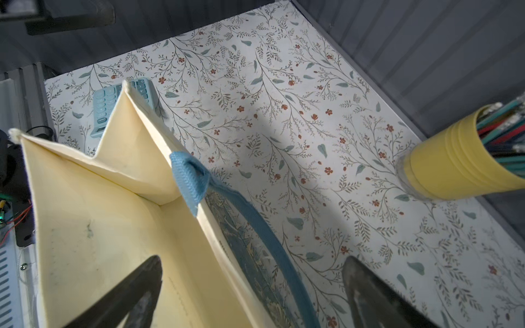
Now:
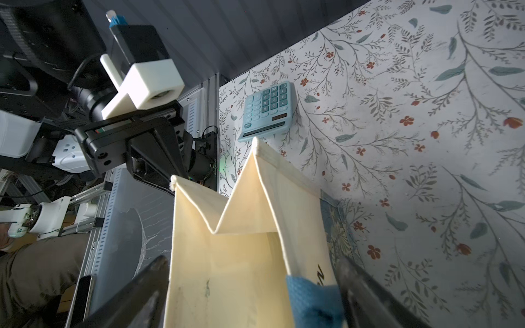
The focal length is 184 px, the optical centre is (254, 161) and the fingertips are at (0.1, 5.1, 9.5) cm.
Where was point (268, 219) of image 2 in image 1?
[149, 162]
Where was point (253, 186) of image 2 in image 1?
[129, 121]
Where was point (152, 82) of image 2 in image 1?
out of view
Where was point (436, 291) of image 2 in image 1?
[270, 205]
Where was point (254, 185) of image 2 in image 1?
[129, 119]
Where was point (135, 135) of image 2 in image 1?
out of view
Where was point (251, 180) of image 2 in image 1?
[126, 113]
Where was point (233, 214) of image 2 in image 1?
[111, 144]
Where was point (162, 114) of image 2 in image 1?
out of view
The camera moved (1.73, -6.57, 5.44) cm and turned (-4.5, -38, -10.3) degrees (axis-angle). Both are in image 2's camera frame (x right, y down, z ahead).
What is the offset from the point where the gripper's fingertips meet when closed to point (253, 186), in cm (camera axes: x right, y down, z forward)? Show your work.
In image 1: (129, 121)
Lens distortion: small
Corrected for the turn = (129, 121) rotated by (4.5, 38, 10.3) degrees = (273, 105)
Disparity in y = 105 - 186 = -81 px
Pixels from centre = 105 - 161 = -56 px
Depth = (focal length * move down - pixels from centre * move ahead) / disparity = (184 * (-6.57) - (-56) * 5.44) / (-81) = (-1208.88 - (-304.64)) / (-81) = -904.24 / (-81) = 11.2 cm
Right of the camera = (x - centre x) * depth / focal length = (253 - 254) * 11.2 / 184 = -0.1 cm
Down from the camera = (y - centre y) * depth / focal length = (186 - 161) * 11.2 / 184 = 1.5 cm
Offset = (right, down, depth) - fingertips = (-0.1, 1.5, 11.2) - (0.1, 5.1, 9.5) = (-0.2, -3.6, 1.7) cm
If I closed now, would that point be between the fingertips? no
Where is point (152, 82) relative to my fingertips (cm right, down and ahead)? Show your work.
In image 1: out of view, so can't triangulate
Estimated depth ~ 11.4 cm
Right of the camera ~ -6.3 cm
Down from the camera ~ -4.6 cm
Offset = (right, down, depth) - fingertips = (-6.3, -4.6, 11.4) - (0.1, 5.1, 9.5) = (-6.4, -9.7, 1.9) cm
If I closed now, would that point be between the fingertips? no
